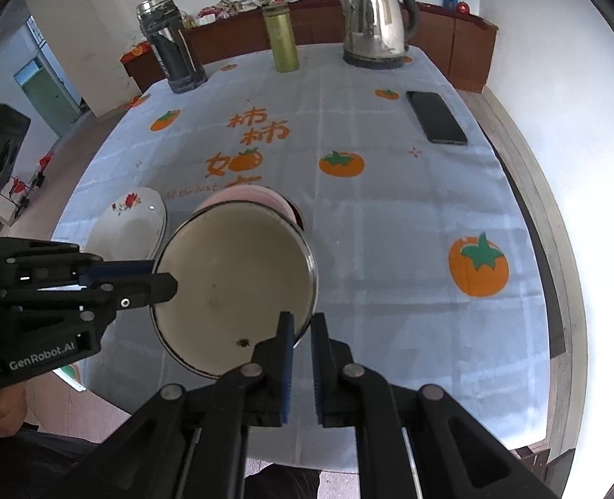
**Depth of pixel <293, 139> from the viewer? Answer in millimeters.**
approx. 393 millimeters

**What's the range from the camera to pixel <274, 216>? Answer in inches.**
approx. 5.9 inches

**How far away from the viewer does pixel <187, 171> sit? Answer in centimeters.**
approx. 40.2 centimeters

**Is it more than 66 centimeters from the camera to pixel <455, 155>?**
no

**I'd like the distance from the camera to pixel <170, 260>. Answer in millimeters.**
approx. 156 millimeters

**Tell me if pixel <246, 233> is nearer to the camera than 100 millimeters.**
no

